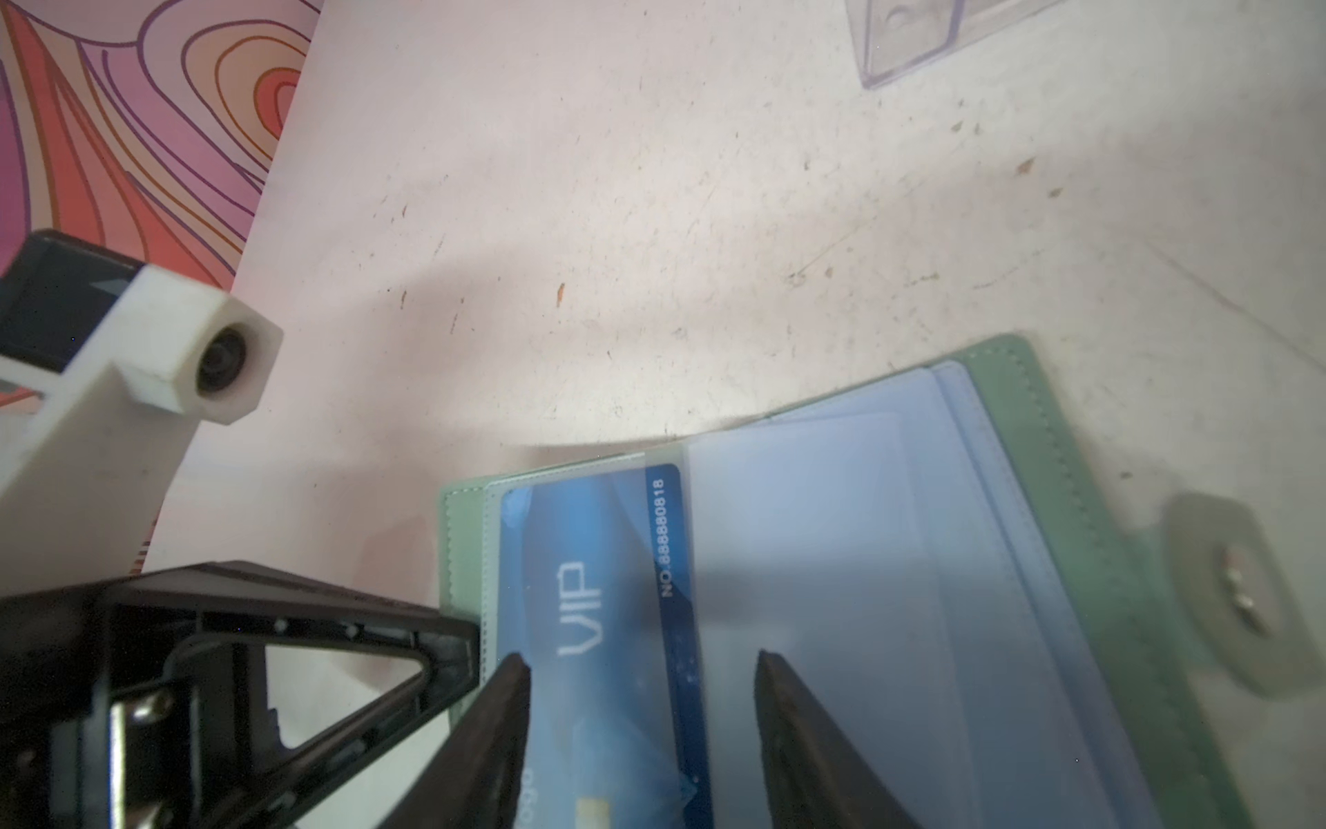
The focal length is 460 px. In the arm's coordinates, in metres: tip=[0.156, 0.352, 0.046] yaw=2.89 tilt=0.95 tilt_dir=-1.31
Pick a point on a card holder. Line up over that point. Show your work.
Card holder: at (1019, 401)
Going straight down, the gripper lands at: (671, 666)
Offset right in the image ≈ 0.077 m
Offset up in the image ≈ 0.051 m
Image right, in the arm's axes = (cos(yaw), sin(yaw)) = (cos(2.89), sin(2.89)) = (-0.969, 0.249)
Image up, in the arm's axes = (-sin(yaw), cos(yaw)) = (-0.249, -0.969)
Move = offset right · image right + offset up · image up = 0.077 · (-0.969, 0.249) + 0.051 · (-0.249, -0.969) = (-0.087, -0.030) m
Goal = tip + move = (0.156, 0.352) + (-0.087, -0.030) = (0.069, 0.322) m
Length of the move = √((-0.087)² + (-0.030)²) = 0.092 m
Lined up before the move (within 0.02 m)? 0.092 ≥ 0.02, so no
